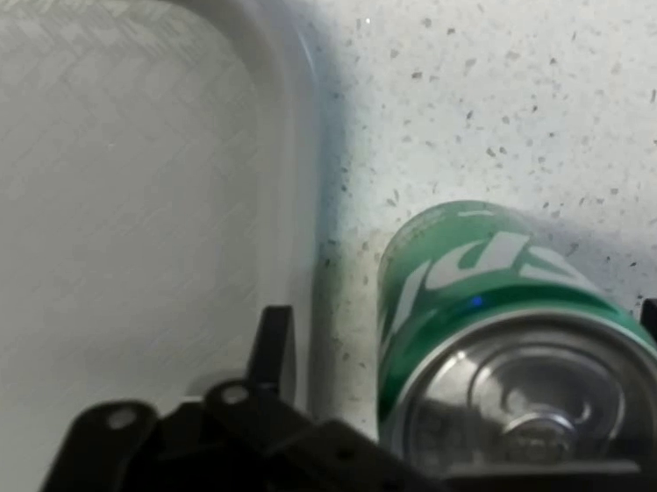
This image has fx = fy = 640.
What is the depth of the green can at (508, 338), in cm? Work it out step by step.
Actual size: about 5.2 cm
Edges: (380, 338), (650, 338)
Apparent size = 650 - 380 = 270 px
Distance from the camera = focal length * actual size / apparent size = 640 * 5.2 / 270 = 12.3 cm
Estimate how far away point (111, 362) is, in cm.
22.7
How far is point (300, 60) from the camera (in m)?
0.19
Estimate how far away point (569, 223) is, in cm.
20.9
